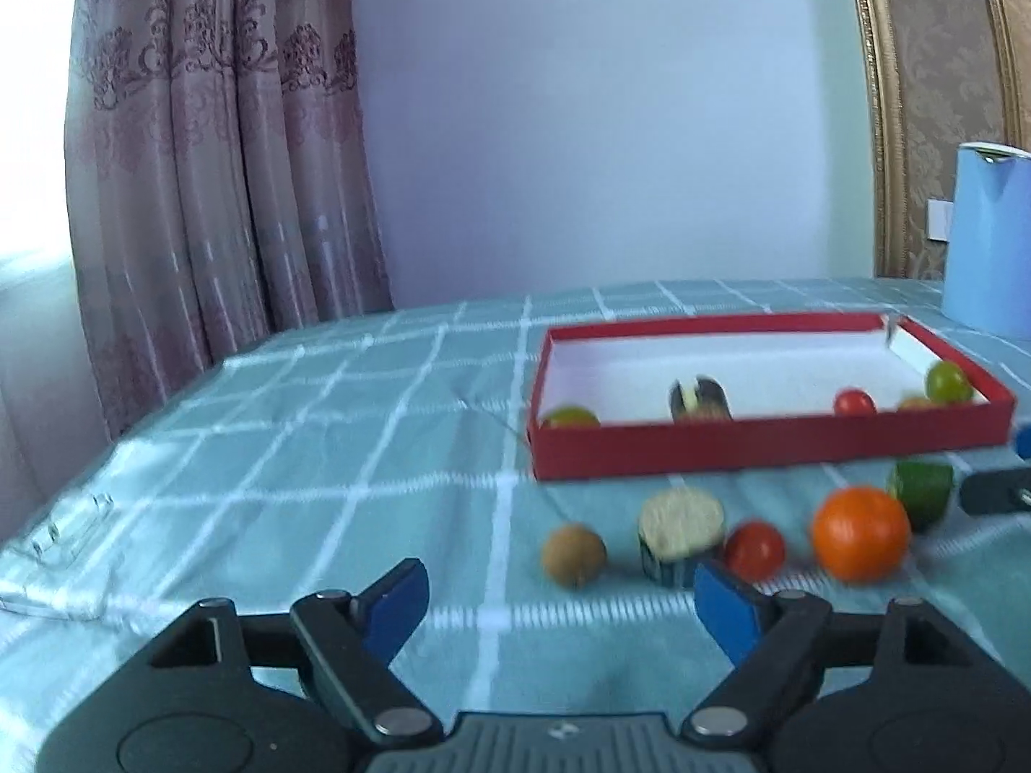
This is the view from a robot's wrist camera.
(1) Please say whether the brown fruit seen at (x=575, y=551) is narrow enough for gripper fingers that open to 6 cm.
Solution: yep
(2) Relative to the tray seen at (x=780, y=369), is the brown fruit seen at (x=575, y=551) on the left or the right in the image?
Solution: left
(3) Getting the red cherry tomato seen at (x=756, y=548) to the brown fruit seen at (x=575, y=551) means moving it which way on screen, right or left?
Solution: left
(4) To get the tray seen at (x=780, y=369) to the red cherry tomato seen at (x=756, y=548), which way does it have to go in the frame: down or up?
Solution: down
(5) To reach the tray seen at (x=780, y=369) in this image, which way should the brown fruit seen at (x=575, y=551) go vertically?
Solution: up
(6) Which way does the red cherry tomato seen at (x=756, y=548) need to move relative to the camera to reach the tray seen at (x=780, y=369), farther or closer?
Solution: farther
